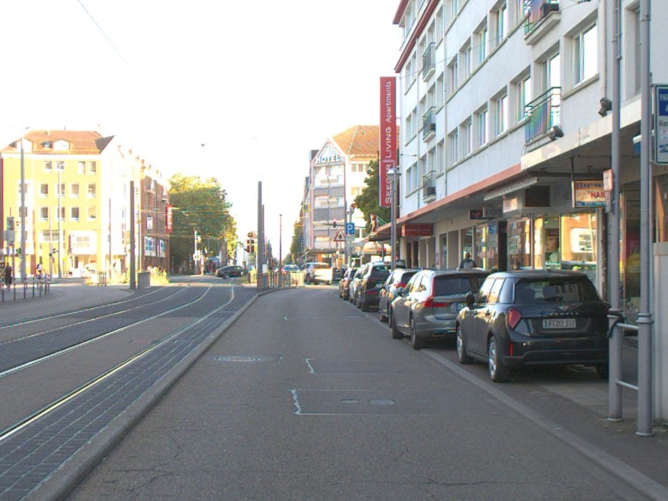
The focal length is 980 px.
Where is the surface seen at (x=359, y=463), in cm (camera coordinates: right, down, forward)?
(21, 162, 784)

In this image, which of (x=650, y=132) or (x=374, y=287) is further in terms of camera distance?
(x=374, y=287)

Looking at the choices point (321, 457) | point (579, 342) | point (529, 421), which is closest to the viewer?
point (321, 457)

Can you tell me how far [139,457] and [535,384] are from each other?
6.57m

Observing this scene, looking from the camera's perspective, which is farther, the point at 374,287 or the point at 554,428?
the point at 374,287

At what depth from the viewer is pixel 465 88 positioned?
1508 inches

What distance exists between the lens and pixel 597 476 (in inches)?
299

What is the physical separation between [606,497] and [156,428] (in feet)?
14.1

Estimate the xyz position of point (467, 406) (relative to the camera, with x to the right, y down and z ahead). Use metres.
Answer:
(1.50, 1.66, 11.07)

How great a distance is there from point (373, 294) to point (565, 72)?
11298 millimetres

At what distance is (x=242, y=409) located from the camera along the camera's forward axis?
35.0ft

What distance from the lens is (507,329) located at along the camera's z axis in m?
13.0

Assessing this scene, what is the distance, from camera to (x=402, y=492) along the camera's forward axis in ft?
22.5

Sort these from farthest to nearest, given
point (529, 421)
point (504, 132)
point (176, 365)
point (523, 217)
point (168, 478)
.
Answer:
point (504, 132) → point (523, 217) → point (176, 365) → point (529, 421) → point (168, 478)

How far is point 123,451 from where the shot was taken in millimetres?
8103

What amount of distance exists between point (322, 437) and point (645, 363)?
9.83ft

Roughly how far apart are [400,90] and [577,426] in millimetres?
51181

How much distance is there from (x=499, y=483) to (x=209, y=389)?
5857 millimetres

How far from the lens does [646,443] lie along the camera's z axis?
8.59 metres

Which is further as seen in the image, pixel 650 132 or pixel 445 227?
pixel 445 227

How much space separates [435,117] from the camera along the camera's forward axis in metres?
47.7

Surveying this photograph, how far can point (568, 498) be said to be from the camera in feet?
22.5

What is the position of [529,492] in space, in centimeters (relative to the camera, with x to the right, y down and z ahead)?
(137, 162, 694)
